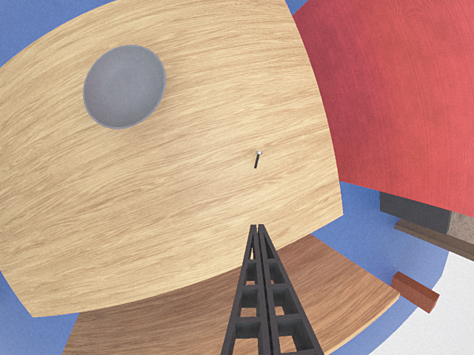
Which way should you move, and how far in each direction, so you point directly at the bowl @ 124,86? Give it in meters. Tell me briefly.
Move 0.192 m to the left and 0.092 m up.
Which way should you move, and how far in each direction, so you point directly at the spot at 229,79? Give it in meters. Tell me briefly.
Move 0.025 m to the left and 0.090 m up.
Which way should you move, and how far in each direction, so you point directly at the spot at 416,103? Give it in meters. Tell me briefly.
Move 0.357 m to the right and 0.091 m up.
distance from fingertips to the bolt @ 257,158? Give it in meters. Tell me briefly.
About 0.237 m.
Would the spot at 229,79 remain out ahead of the end effector after it moves 0.4 m forward? Answer yes or no.
no
